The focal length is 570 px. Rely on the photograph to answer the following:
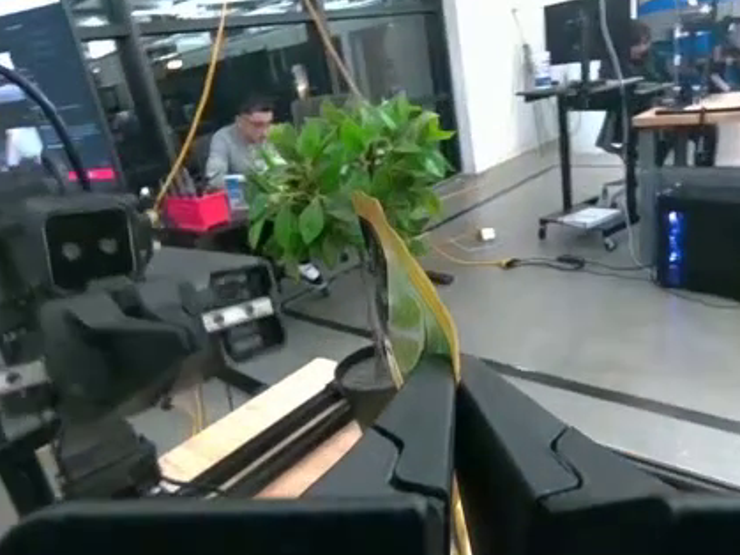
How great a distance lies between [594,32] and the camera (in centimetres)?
307.5

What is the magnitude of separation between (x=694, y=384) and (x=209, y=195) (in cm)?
206.9

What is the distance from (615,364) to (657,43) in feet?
6.46

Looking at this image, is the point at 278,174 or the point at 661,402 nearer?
the point at 278,174

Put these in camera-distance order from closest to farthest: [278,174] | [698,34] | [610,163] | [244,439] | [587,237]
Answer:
1. [278,174]
2. [244,439]
3. [698,34]
4. [587,237]
5. [610,163]

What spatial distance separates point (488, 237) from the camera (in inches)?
156.93

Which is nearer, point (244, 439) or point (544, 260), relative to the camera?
point (244, 439)

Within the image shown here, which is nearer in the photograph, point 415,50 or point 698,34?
point 698,34

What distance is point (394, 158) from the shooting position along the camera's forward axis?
560mm

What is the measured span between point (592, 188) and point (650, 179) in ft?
4.32

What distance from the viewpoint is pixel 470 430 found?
0.274ft

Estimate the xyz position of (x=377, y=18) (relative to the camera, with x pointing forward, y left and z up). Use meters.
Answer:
(4.754, -0.066, 2.158)

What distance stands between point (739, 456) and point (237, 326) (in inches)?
77.41

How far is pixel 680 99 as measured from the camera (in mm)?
2992

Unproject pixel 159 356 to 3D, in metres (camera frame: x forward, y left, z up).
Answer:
(0.248, 0.089, -0.033)

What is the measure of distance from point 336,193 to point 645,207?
3.02 metres

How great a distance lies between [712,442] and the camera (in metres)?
1.83

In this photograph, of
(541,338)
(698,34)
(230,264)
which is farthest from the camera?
(698,34)

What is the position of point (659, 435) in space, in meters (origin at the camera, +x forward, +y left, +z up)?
(1.902, -0.999, -0.545)

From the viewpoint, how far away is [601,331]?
262.4cm

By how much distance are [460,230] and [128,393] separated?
4.15 m

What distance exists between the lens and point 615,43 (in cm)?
304.1

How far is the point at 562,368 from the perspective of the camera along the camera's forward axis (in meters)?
2.40
